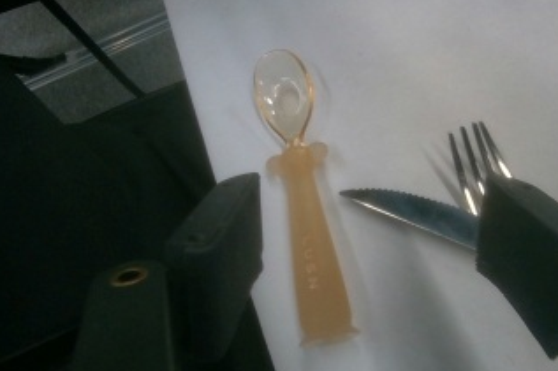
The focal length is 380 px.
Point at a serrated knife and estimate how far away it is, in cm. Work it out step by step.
Position in the image: (439, 218)
Edge pixels: (407, 222), (418, 195)
Span in the image = sqrt((418 - 407)^2 + (222 - 195)^2) = 29 px
Real span: about 1.2 cm
Distance = focal length * real span / span in the image = 380 * 1.2 / 29 = 15.7 cm
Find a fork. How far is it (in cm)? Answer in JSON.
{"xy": [474, 187], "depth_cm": 15.6}
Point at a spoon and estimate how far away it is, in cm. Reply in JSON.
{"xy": [282, 81], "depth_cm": 19.5}
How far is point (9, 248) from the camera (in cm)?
16.3
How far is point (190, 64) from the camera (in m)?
0.209
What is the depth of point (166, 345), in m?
0.052
